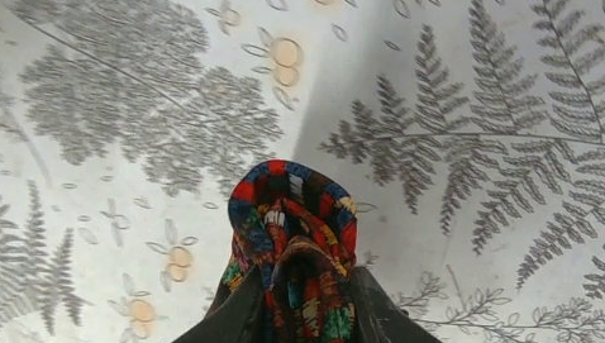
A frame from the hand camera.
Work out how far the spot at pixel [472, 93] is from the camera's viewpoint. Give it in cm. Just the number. 17.5
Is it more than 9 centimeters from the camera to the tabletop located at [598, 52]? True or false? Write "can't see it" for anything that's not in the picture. True
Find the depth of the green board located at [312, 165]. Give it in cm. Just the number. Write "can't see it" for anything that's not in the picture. can't see it
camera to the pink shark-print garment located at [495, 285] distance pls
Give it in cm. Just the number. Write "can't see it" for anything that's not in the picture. can't see it
